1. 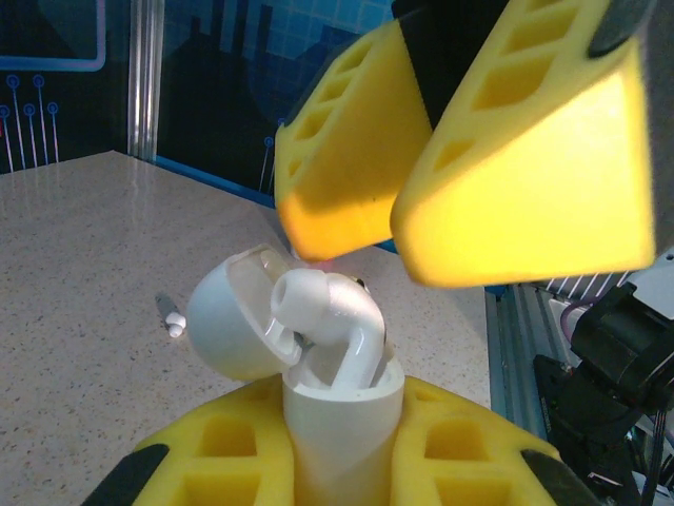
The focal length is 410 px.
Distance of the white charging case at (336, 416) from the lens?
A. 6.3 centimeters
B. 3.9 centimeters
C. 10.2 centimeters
A
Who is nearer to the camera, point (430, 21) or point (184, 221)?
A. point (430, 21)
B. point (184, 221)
A
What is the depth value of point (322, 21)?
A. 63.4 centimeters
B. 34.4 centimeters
A
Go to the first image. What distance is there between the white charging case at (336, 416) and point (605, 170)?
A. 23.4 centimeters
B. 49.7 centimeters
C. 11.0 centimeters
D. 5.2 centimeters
D
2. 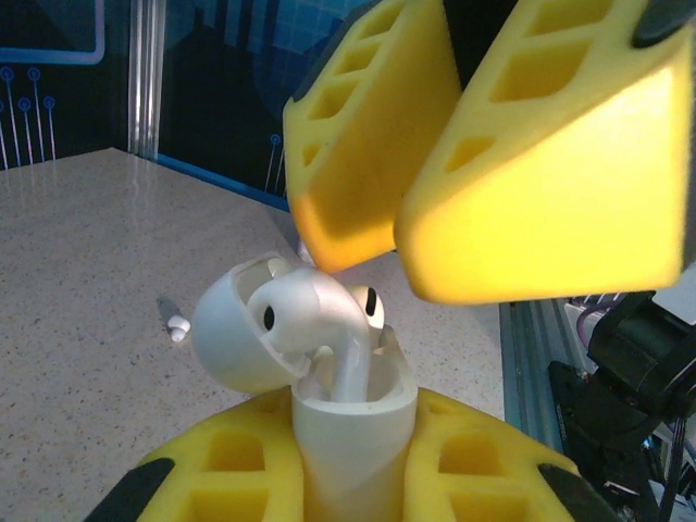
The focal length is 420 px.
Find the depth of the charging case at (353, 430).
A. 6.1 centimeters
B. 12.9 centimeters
A
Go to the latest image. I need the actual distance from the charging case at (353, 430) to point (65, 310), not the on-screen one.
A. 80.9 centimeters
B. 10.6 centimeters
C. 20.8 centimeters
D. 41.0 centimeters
D
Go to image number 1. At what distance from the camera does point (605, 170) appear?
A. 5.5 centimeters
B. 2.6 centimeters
A
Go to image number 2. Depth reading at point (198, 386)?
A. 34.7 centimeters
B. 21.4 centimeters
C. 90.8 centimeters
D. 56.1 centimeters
A
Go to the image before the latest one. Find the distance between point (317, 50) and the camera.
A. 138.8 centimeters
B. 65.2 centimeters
B
